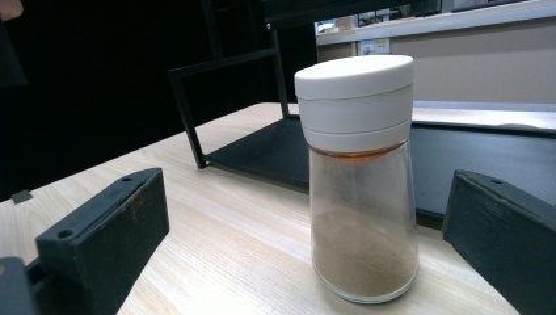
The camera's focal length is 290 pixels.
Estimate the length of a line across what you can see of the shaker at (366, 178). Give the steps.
Real span ≈ 5.6 cm
Edge pixels: (309, 180), (412, 178)
Apparent span = √((412 - 309)² + (180 - 178)²) = 103 px
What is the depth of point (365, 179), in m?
0.143
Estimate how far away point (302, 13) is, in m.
0.408
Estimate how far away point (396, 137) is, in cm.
13.6
